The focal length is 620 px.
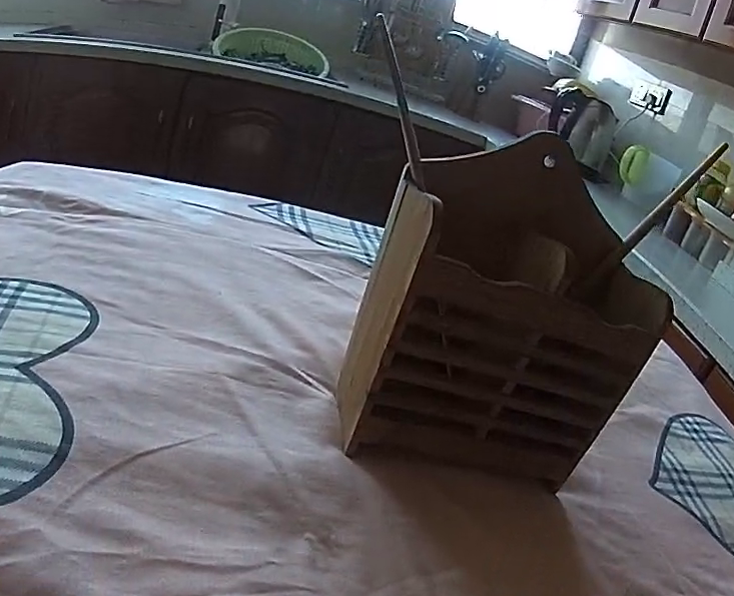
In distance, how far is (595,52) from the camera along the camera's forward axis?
2.107 metres

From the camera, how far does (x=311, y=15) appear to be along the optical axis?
1800 mm

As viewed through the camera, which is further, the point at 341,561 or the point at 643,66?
the point at 643,66

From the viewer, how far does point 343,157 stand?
1478 mm

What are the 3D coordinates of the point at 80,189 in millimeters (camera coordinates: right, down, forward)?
(-256, -113, 526)

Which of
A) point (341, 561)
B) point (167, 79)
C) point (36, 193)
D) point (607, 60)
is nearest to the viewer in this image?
point (341, 561)

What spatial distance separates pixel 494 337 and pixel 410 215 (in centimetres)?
7.0

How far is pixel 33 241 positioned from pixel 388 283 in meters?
0.281

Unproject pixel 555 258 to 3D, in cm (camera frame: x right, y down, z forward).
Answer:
(9.3, -2.3, 29.8)

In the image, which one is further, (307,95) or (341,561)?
(307,95)

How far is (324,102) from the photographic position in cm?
140.7

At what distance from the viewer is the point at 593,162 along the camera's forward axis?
5.294ft

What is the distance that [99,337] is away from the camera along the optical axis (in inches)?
13.21

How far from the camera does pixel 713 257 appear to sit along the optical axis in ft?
3.834

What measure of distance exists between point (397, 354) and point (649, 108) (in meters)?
1.829

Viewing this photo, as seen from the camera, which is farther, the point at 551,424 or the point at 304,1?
the point at 304,1

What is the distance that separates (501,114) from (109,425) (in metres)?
1.864

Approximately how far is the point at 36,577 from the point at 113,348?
16.4 cm

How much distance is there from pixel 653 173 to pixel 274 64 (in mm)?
942

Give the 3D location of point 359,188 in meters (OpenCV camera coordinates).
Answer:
(-0.011, -0.272, 1.519)

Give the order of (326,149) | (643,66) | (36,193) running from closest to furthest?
(36,193)
(326,149)
(643,66)

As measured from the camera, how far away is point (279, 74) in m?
1.357

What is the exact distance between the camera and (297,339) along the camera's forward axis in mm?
402
